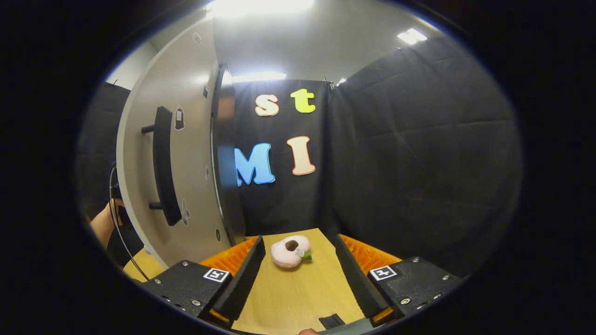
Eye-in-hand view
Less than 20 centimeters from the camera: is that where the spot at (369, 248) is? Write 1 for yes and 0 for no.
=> 1
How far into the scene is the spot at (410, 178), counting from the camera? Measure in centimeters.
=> 56.7 centimeters
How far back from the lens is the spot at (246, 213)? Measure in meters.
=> 0.961 meters
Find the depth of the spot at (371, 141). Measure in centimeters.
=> 80.0 centimeters
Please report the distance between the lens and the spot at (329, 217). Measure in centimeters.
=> 105.8 centimeters
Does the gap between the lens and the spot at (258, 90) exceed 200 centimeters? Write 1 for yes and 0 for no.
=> 0
